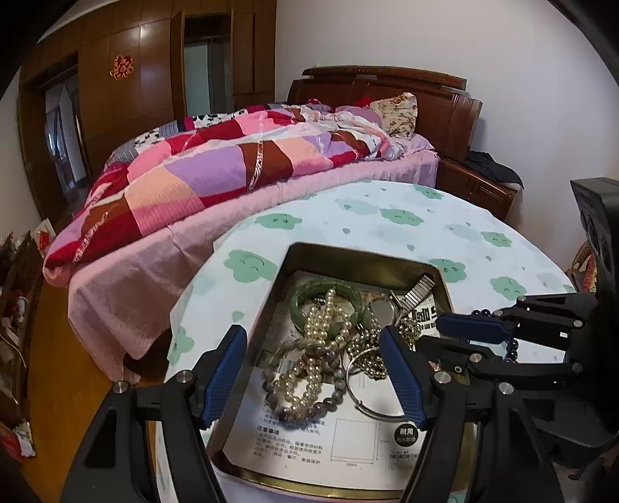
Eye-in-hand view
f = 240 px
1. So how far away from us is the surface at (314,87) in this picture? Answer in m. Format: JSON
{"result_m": 1.936}
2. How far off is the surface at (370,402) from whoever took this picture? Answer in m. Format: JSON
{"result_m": 0.152}
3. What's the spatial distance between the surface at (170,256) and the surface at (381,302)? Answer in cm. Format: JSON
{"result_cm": 59.4}
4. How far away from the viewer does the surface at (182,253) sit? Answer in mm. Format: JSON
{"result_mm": 598}
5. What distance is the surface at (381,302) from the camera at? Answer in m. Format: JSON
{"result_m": 0.198}
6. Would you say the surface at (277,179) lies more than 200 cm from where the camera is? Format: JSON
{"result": false}
